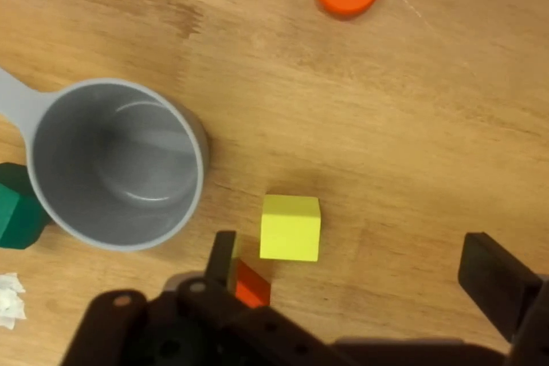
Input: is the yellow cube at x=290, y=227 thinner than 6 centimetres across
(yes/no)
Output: yes
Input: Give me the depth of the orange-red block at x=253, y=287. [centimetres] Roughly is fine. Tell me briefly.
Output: From the viewpoint of this photo, the orange-red block at x=253, y=287 is 26 centimetres away.
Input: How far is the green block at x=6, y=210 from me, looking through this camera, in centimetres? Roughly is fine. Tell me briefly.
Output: The green block at x=6, y=210 appears at a camera distance of 23 centimetres.
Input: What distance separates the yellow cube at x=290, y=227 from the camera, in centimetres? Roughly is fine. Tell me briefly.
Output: The yellow cube at x=290, y=227 is at a depth of 24 centimetres.
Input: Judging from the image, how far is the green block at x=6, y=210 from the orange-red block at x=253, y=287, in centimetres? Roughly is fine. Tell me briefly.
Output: The green block at x=6, y=210 and the orange-red block at x=253, y=287 are 15 centimetres apart.
